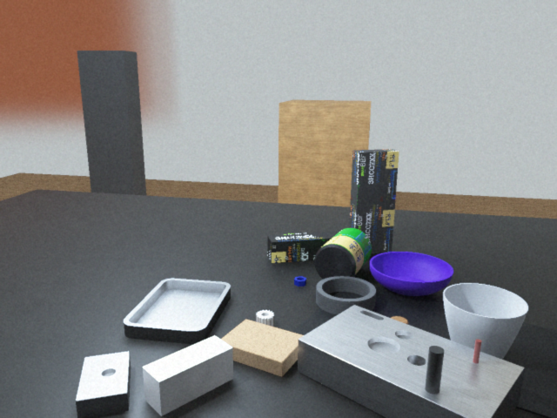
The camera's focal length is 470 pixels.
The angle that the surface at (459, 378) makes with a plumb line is 90°.
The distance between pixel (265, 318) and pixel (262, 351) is 4 in.
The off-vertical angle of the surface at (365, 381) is 0°.
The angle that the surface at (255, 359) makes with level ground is 89°.
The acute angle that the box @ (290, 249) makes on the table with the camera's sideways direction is 12°.
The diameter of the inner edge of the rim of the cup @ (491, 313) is 4 in.
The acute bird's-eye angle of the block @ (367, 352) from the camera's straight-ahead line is 48°.
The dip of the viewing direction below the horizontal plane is 15°.
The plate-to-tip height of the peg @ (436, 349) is 2 in.
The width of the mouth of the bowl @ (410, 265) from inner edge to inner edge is 5 in.
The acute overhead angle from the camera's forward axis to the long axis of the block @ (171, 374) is 47°.
